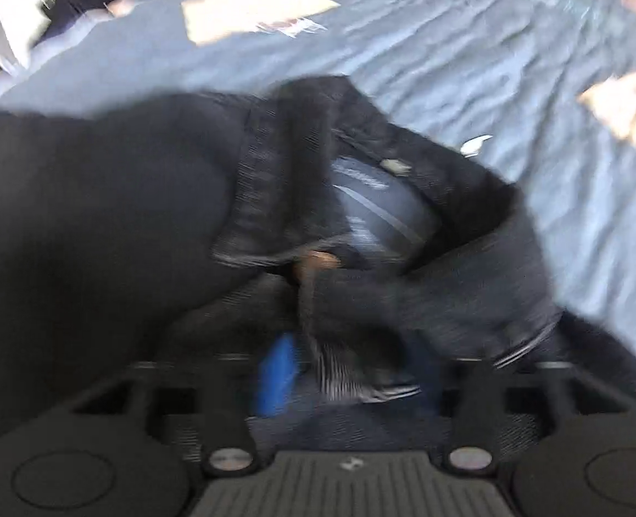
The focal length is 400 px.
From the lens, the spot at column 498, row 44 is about 14.0 inches away.
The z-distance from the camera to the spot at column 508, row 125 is 10.9 inches.
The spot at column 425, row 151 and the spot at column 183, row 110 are 6.2 inches apart.
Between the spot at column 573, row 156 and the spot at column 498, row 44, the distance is 7.2 inches.
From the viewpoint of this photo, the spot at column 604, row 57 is 13.4 inches away.
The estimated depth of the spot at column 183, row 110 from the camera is 9.6 inches.
